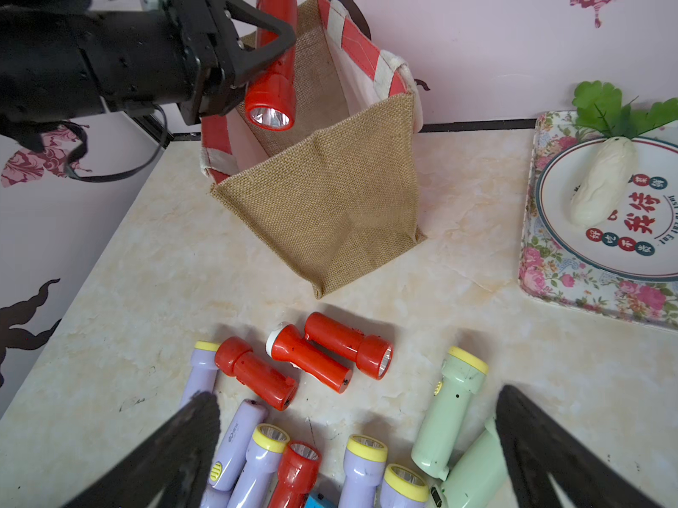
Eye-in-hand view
**Question:** Scanning upward from the bottom edge of the image, which of the lilac flashlight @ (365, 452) or the white radish do you hit last? Answer in JSON.
**Answer:** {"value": "the white radish"}

**Question:** If the photo were rotated 90 degrees counterclockwise, would the lilac flashlight appear below or above the white radish? Answer in JSON.
**Answer:** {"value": "below"}

**Question:** Were the wrist camera rolled upside down about its lens axis, would the lilac flashlight show up to the left or right of the white radish? Answer in JSON.
**Answer:** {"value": "right"}

